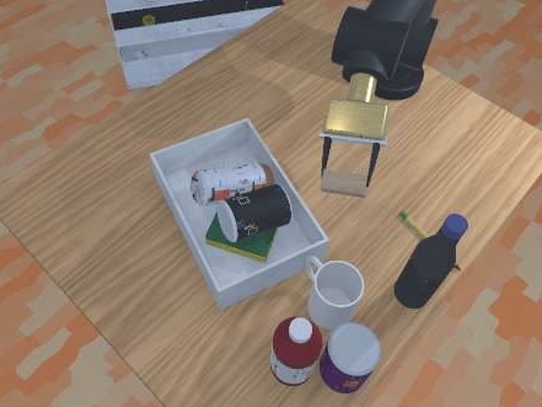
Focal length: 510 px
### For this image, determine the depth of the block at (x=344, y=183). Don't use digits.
eighty-eight centimetres

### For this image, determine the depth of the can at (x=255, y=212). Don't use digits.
eighty-two centimetres

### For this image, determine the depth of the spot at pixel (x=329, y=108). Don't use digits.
ninety centimetres

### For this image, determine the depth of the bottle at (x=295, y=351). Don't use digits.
sixty-eight centimetres

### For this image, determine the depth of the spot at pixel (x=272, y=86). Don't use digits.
one hundred thirteen centimetres

